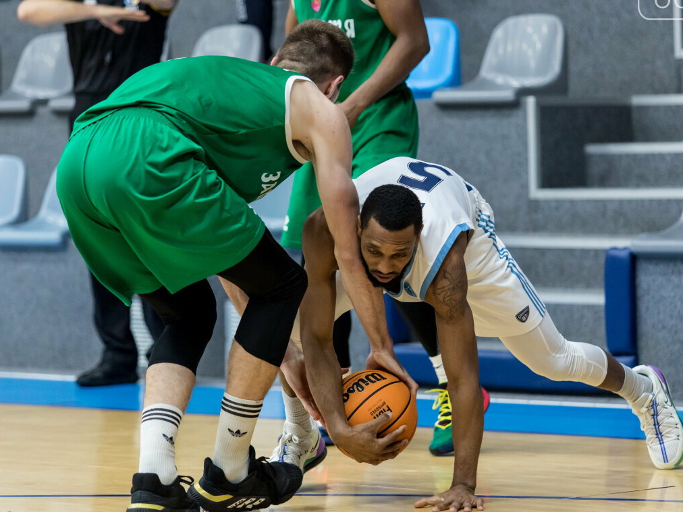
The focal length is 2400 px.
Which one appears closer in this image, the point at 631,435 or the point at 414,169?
the point at 414,169

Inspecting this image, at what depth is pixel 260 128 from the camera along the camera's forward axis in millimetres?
5362

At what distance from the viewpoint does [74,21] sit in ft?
37.6

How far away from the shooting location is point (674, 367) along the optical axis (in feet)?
32.1

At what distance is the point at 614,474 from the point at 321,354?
4.06 feet

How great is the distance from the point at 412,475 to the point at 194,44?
334 inches

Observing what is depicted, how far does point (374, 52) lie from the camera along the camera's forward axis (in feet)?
25.1

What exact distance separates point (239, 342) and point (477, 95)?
5925mm

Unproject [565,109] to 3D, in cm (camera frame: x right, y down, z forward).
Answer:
(112, -73, 1202)

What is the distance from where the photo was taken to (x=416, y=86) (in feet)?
40.5

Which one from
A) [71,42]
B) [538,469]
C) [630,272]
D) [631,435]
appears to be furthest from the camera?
[71,42]

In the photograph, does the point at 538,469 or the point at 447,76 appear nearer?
the point at 538,469

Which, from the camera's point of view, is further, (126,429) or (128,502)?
(126,429)

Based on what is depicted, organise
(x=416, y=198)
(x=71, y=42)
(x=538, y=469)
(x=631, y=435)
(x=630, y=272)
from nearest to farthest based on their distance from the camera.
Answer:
(x=416, y=198) → (x=538, y=469) → (x=631, y=435) → (x=630, y=272) → (x=71, y=42)

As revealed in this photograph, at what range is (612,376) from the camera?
268 inches

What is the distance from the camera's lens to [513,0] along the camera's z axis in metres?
13.4

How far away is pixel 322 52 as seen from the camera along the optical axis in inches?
225

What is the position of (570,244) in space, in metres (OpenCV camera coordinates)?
(1.05, -0.05, 10.98)

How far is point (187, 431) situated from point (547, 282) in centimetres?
317

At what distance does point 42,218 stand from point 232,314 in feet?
6.70

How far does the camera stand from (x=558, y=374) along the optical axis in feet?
21.8

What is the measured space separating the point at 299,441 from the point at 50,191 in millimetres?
6909

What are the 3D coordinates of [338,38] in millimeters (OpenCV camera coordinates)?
(-7, -523, 5784)
